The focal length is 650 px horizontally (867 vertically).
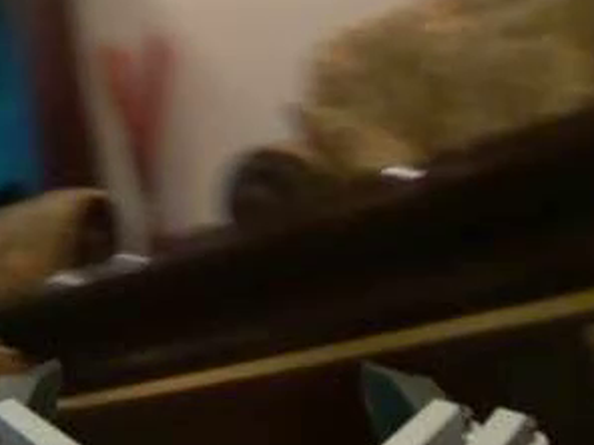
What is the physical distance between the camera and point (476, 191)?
0.536m

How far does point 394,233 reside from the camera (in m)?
0.564

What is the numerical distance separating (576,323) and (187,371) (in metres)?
0.340

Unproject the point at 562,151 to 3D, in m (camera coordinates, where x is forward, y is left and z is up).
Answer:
(0.513, -0.189, 0.040)

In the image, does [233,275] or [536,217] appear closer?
[536,217]

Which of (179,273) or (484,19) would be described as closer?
(179,273)

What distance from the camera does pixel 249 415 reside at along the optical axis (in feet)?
2.052

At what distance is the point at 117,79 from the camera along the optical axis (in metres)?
2.803

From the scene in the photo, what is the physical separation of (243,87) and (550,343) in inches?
93.44

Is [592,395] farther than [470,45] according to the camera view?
No

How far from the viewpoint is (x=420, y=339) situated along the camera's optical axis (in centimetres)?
57.1

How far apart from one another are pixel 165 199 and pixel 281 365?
8.013 feet

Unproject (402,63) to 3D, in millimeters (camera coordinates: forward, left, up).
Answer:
(2269, -341, 407)

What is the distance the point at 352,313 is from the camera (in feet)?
1.928

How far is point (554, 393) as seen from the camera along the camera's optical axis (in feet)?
1.772

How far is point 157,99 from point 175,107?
11.6 cm

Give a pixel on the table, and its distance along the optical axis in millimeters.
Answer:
[494,279], 549 millimeters

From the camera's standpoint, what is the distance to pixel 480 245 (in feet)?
1.797
